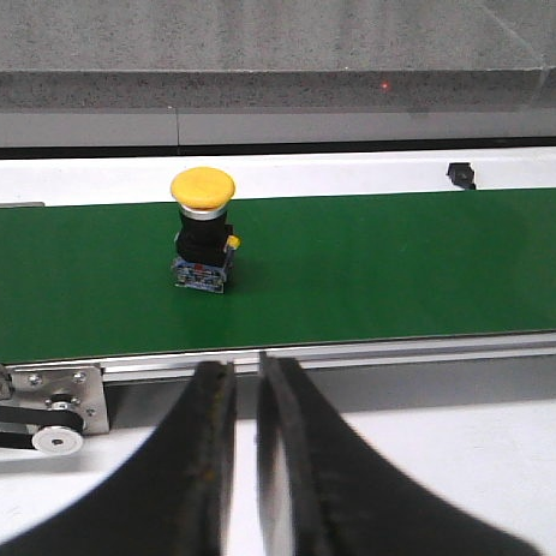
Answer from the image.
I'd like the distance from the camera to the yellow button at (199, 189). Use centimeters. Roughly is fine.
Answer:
34
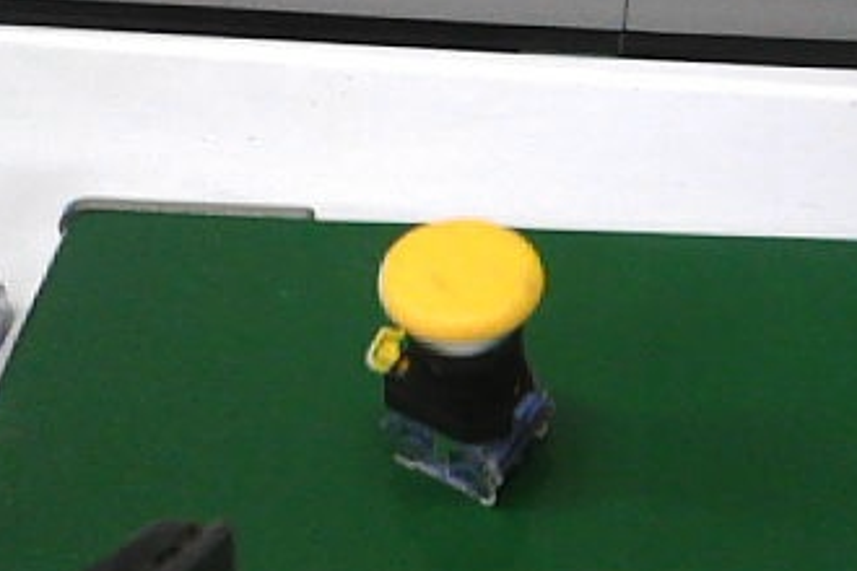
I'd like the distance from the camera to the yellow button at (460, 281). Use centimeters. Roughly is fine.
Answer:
29
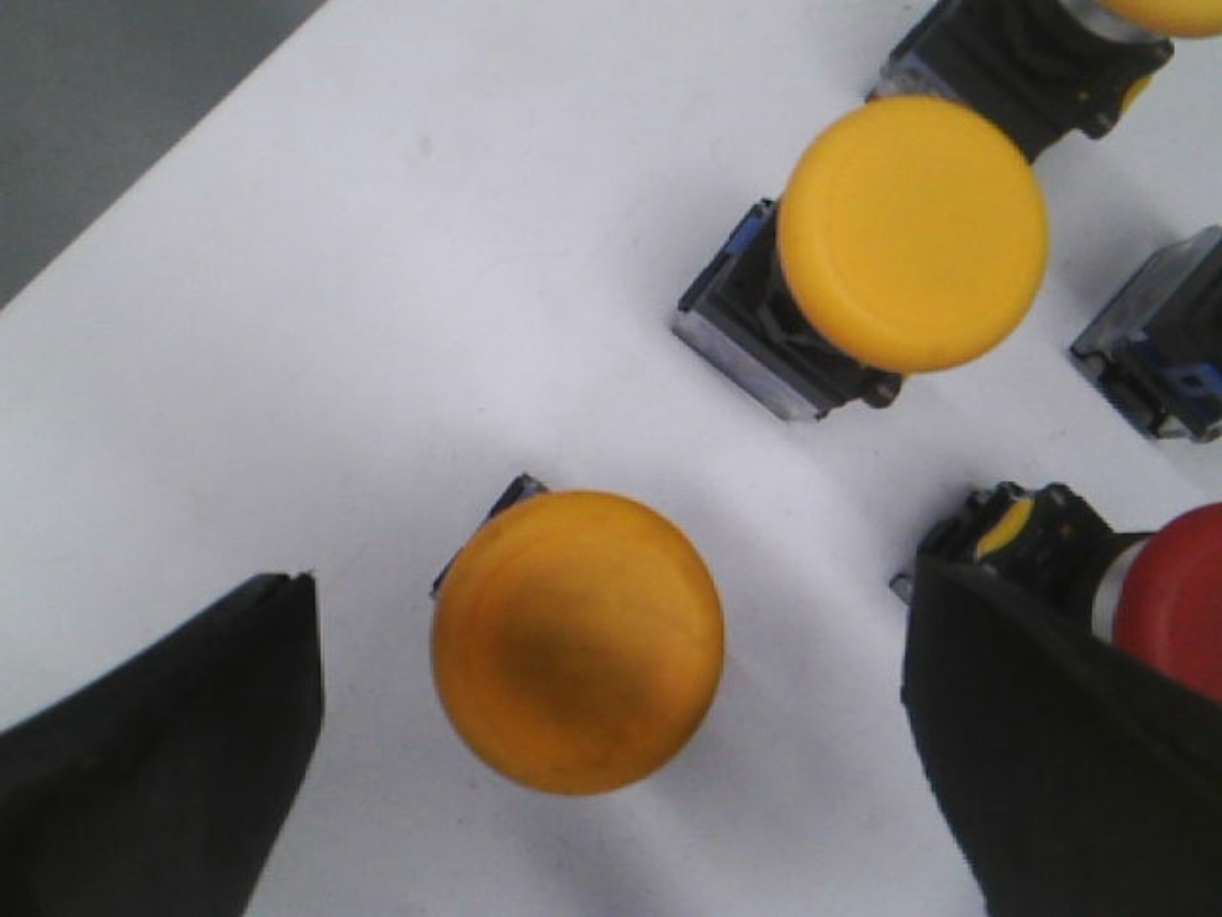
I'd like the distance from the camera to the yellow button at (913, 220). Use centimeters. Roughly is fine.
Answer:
13
